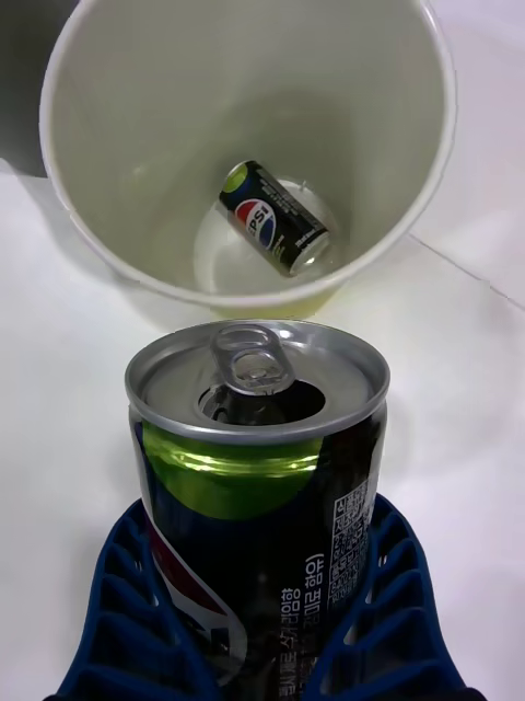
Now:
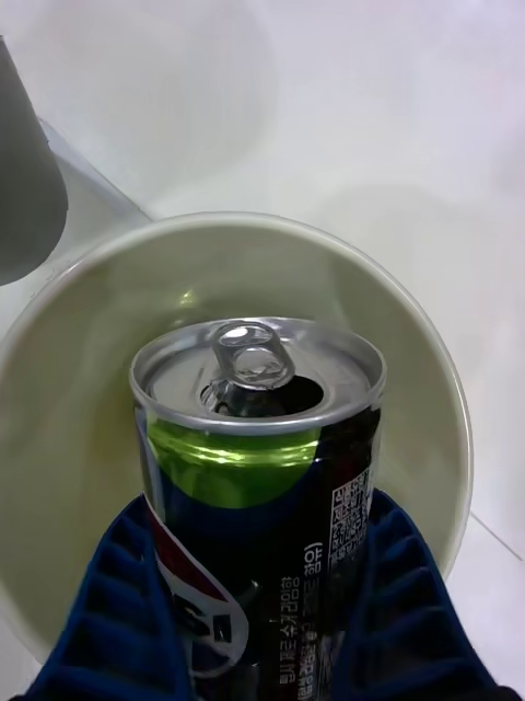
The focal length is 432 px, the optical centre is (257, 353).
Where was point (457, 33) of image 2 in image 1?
out of view
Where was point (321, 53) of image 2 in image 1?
out of view
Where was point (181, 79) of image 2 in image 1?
out of view
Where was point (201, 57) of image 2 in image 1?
out of view
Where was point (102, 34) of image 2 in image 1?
out of view
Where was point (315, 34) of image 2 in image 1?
out of view
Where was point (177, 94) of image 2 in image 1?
out of view
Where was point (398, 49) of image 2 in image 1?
out of view
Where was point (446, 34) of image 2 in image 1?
out of view
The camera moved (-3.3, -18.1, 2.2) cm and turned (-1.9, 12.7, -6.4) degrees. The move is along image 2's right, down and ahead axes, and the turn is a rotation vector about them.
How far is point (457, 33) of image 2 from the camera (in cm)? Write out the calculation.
Match in image 1: out of view, so can't triangulate
Depth ≈ 45.6 cm
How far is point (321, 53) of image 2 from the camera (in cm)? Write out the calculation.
Match in image 1: out of view, so can't triangulate
Depth ≈ 43.4 cm
